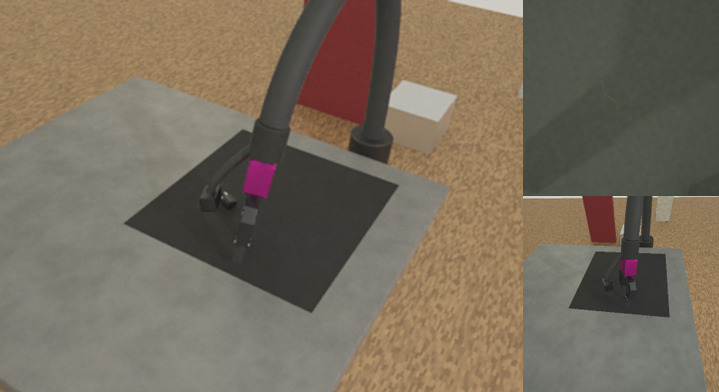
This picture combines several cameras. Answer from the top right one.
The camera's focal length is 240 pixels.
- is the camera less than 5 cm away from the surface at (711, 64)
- no
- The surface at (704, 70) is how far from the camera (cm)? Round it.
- around 7 cm
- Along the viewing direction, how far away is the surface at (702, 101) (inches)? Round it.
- around 3 in
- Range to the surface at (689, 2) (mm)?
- around 67 mm
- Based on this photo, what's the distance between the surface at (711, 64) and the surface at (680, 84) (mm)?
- around 10 mm
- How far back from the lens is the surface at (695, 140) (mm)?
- around 72 mm
